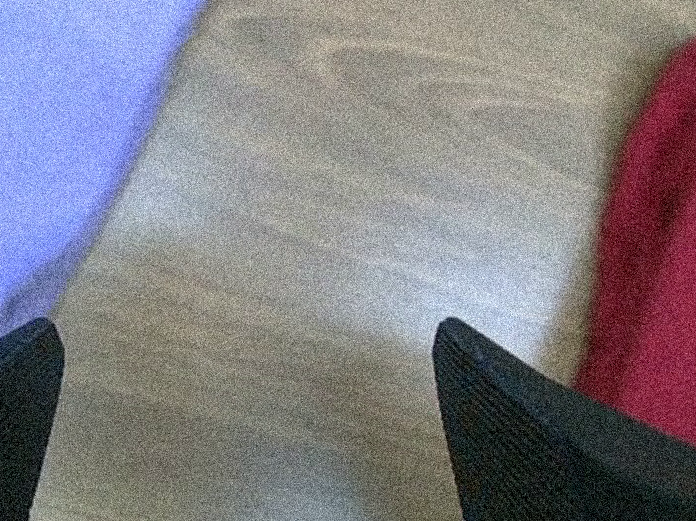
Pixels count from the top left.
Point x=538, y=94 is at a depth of 0.29 m.
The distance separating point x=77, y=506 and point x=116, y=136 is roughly 0.12 m.
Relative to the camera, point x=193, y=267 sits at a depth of 0.26 m.
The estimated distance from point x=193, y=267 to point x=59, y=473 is 0.08 m.
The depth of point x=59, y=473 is 0.25 m.
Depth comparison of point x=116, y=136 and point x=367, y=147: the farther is point x=367, y=147.
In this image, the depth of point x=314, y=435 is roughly 0.27 m.
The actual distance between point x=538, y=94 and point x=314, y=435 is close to 0.15 m.
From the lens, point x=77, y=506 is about 0.25 m away.
